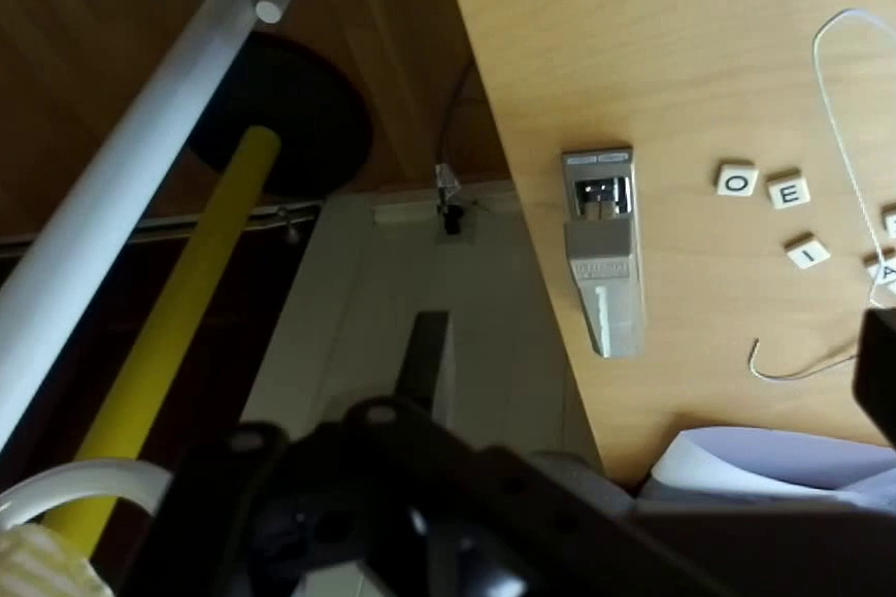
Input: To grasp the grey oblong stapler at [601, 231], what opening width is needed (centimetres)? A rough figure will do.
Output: I'd put it at 4 cm.
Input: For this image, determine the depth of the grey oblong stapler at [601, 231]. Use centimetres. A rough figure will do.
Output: Around 38 cm.
